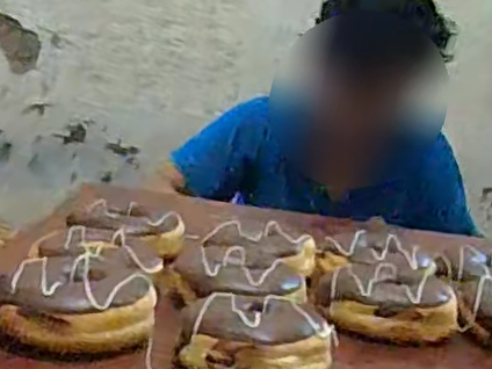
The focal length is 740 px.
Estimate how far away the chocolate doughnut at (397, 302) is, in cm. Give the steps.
Endpoints: (316, 291), (458, 315)
Actual span ≈ 11.0 cm
Span in the image = √((458 − 316)² + (315 − 291)²) = 144 px
Distance = focal length × actual span / span in the image = 740 × 11.0 / 144 = 56.5 cm
